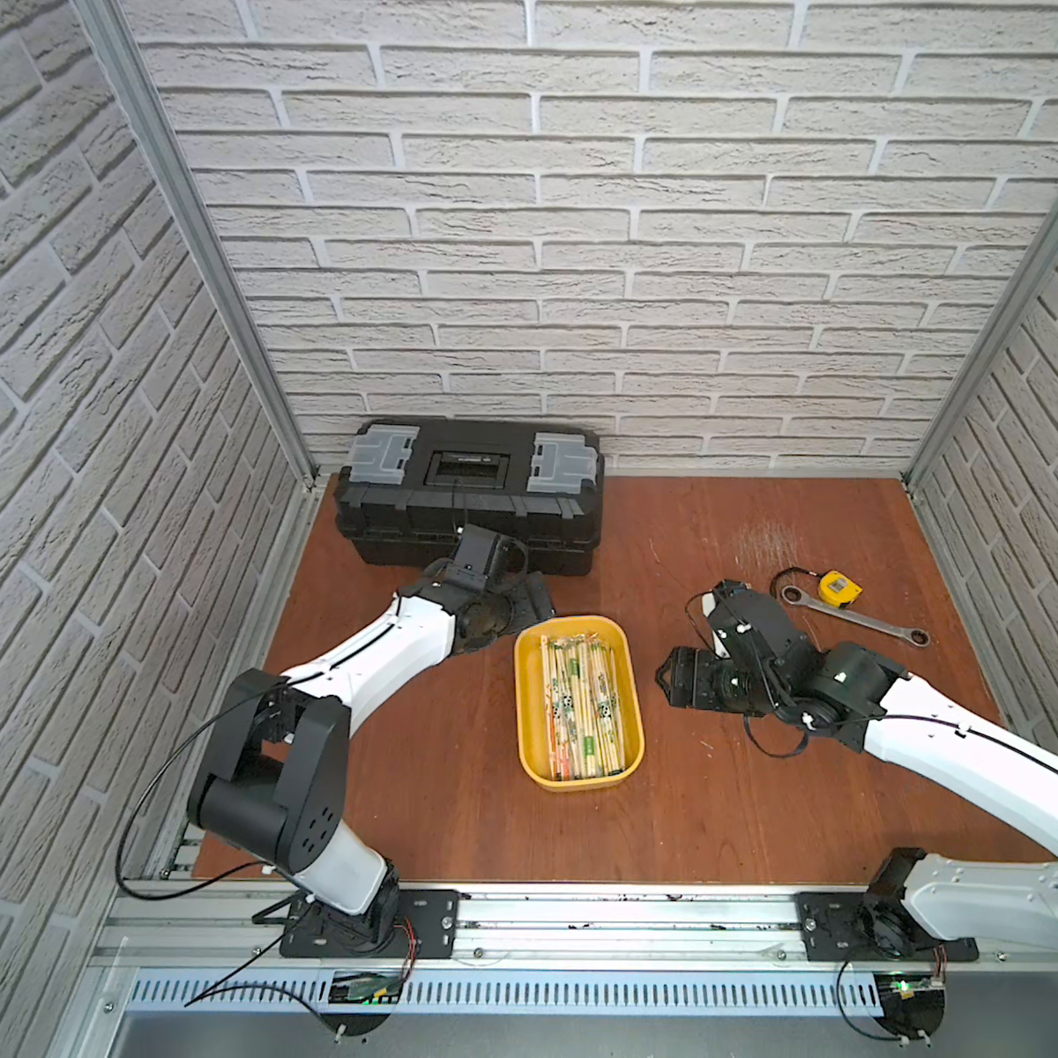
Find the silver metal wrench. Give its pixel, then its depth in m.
(793, 594), 1.053 m
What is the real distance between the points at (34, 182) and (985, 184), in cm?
111.8
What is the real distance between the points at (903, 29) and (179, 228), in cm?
94.2
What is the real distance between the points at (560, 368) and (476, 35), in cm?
47.0
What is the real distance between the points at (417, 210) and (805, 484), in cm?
81.6
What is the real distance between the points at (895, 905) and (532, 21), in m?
1.03
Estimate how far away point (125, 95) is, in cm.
75.5
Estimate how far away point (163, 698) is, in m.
0.85
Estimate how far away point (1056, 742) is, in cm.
90.4
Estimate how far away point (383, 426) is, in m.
1.05
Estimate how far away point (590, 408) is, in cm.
116.2
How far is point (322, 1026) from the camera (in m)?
0.69
